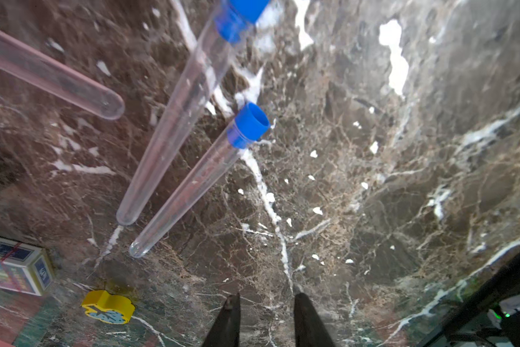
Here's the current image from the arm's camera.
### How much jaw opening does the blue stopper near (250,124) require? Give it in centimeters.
1.5

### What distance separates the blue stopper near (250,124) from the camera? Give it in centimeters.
10.6

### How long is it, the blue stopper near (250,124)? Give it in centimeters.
2.4

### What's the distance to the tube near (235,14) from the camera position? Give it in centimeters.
8.6

